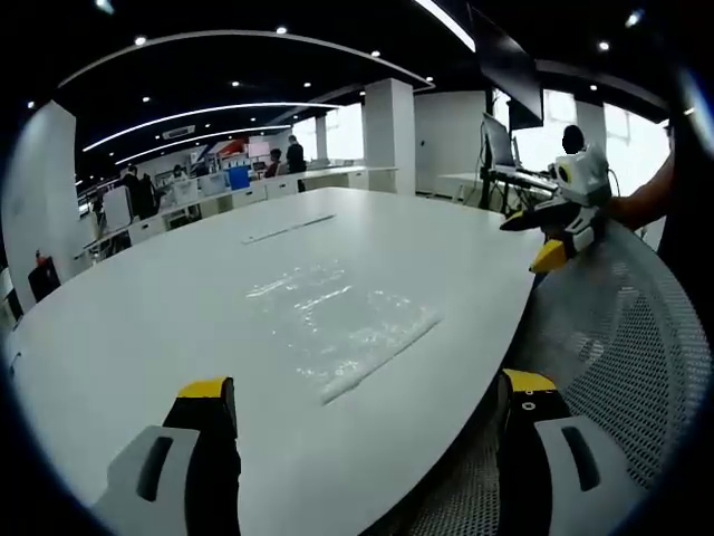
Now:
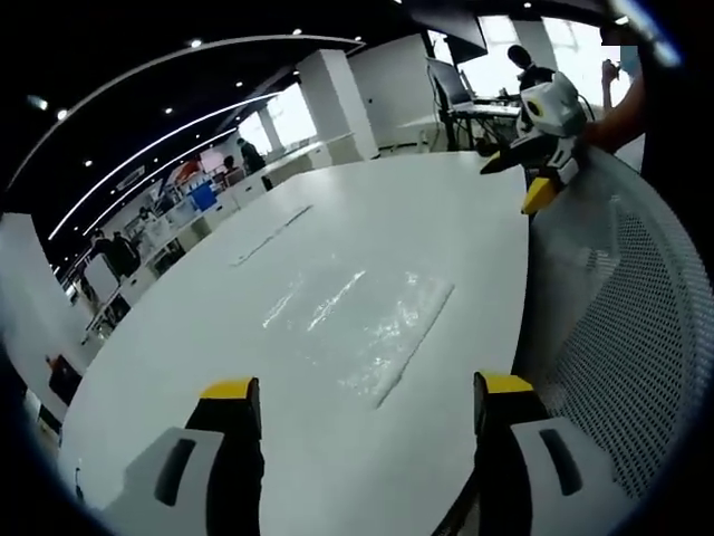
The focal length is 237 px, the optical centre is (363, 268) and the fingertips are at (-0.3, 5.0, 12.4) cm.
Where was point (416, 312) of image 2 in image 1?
[397, 331]
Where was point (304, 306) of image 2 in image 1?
[289, 296]
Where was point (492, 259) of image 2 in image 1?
[486, 307]
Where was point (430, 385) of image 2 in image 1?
[385, 400]
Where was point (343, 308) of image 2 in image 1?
[328, 308]
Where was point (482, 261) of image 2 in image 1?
[476, 307]
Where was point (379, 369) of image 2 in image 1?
[341, 371]
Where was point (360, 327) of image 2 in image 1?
[339, 329]
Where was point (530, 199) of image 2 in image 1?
[541, 257]
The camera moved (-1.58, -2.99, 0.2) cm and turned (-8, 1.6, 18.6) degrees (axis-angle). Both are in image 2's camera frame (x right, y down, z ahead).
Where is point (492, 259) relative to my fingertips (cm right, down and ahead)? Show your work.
Same point in image 1: (486, 307)
Lens distortion: noticeable, but triangulation still works here
Corrected for the turn = (486, 307) rotated by (8, -1.6, -18.6) degrees = (478, 234)
Parallax in y = 234 − 259 = -25 px
Pixels from centre = 234 − 268 = -34 px
Depth = (focal length × move down − pixels from centre × move ahead) ÷ parallax = (237 × (-2.99) − (-34) × 0.2) ÷ (-25) = (-708.63 − (-6.8)) ÷ (-25) = -701.83 ÷ (-25) = 28.1 cm
Right of the camera ≈ 17.2 cm
Down from the camera ≈ -1.2 cm
Offset = (right, down, depth) − fingertips = (17.2, -1.2, 28.1) − (-0.3, 5.0, 12.4) = (17.5, -6.2, 15.7) cm
Between the fingers? no
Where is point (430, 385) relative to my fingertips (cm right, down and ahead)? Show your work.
Same point in image 1: (385, 400)
Lens distortion: too large to triangulate
Estimated depth ≈ 19.1 cm
Right of the camera ≈ 6.1 cm
Down from the camera ≈ 10.7 cm
Offset = (right, down, depth) − fingertips = (6.1, 10.7, 19.1) − (-0.3, 5.0, 12.4) = (6.4, 5.7, 6.7) cm
Between the fingers? no
